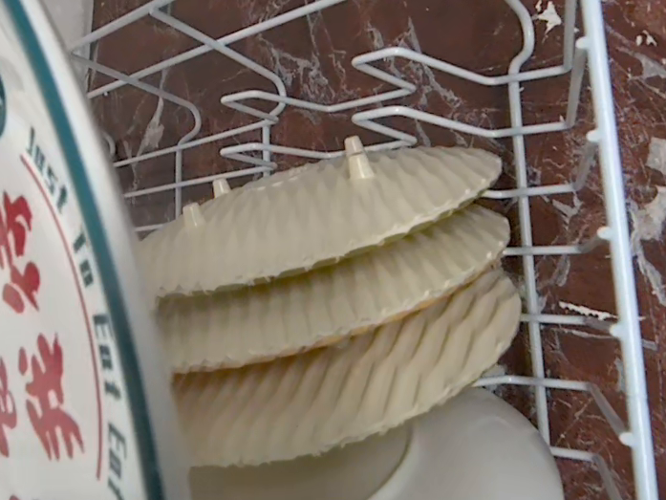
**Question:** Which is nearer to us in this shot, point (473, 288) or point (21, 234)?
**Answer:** point (21, 234)

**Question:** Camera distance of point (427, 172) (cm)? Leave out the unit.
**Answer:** 26.0

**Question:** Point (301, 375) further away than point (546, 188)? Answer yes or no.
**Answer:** no

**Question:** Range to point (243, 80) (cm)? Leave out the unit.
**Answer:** 43.7

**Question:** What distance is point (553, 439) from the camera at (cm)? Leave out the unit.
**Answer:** 32.3

